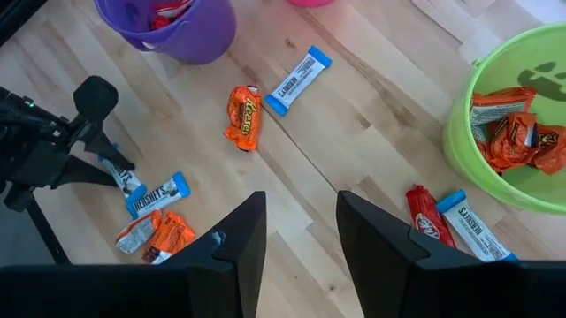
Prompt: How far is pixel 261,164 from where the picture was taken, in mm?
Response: 376 mm.

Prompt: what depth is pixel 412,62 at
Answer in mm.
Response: 351 mm.

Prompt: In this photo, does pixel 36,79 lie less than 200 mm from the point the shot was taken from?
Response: No.

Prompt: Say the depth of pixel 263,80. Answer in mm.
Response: 389 mm.

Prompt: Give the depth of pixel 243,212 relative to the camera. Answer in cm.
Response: 8.4 cm.

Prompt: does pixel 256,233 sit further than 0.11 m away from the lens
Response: No.

